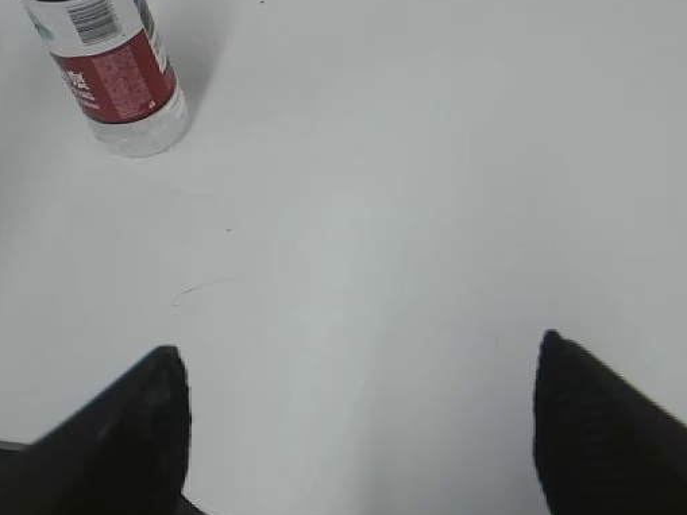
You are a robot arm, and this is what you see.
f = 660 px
Tell me the distance from the viewpoint to point (145, 99).
1) 25.6 centimetres
2) 9.7 centimetres
3) 15.7 centimetres
4) 41.6 centimetres
4)
Tell me the distance from the viewpoint to point (517, 76).
1) 94.4 centimetres
2) 46.5 centimetres
2)
Tell me the distance from the viewpoint to point (288, 397).
1) 65.3 centimetres
2) 35.2 centimetres
2)
Tell me the distance from the viewpoint to point (293, 450).
1) 33.7 centimetres
2) 19.5 centimetres
1)
Tell me the distance from the viewpoint to point (473, 169).
1) 42.3 centimetres
2) 21.3 centimetres
1)
Tell me the distance from the viewpoint to point (230, 379).
1) 36.0 centimetres
2) 7.5 centimetres
3) 16.5 centimetres
4) 3.4 centimetres
1)
